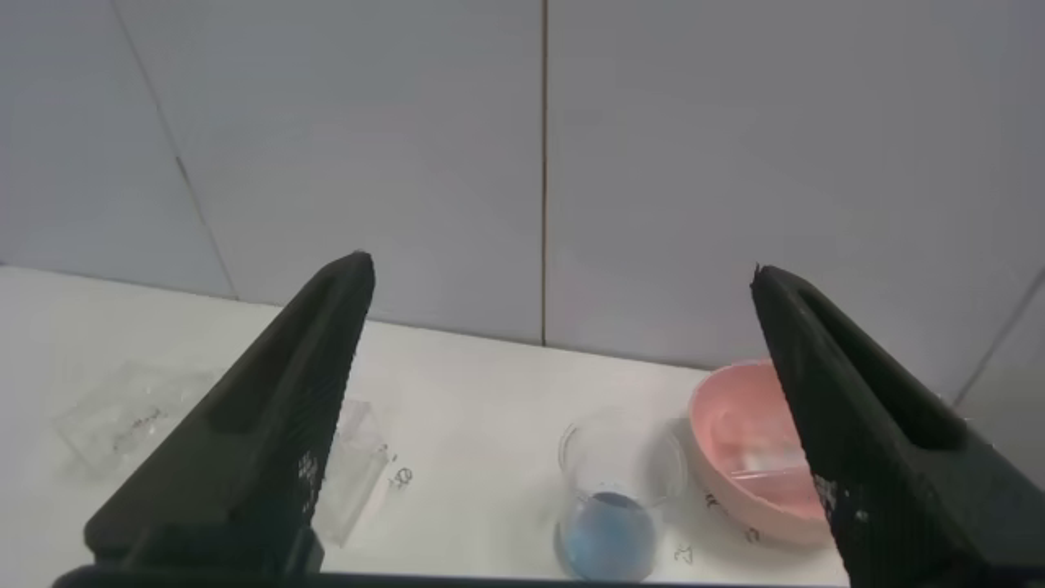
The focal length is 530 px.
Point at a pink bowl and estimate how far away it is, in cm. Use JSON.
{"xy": [738, 397], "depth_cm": 46.1}
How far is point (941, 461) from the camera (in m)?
0.074
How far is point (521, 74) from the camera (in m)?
0.422
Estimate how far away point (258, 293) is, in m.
0.653
